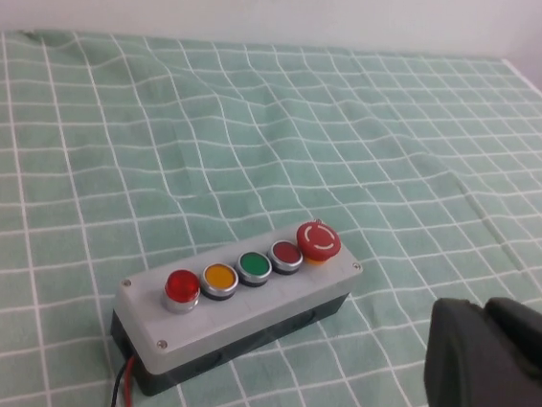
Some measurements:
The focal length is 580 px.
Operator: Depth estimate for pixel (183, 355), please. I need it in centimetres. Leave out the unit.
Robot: 40.9
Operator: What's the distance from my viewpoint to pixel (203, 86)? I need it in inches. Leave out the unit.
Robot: 29.1
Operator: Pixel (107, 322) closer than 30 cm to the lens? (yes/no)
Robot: no
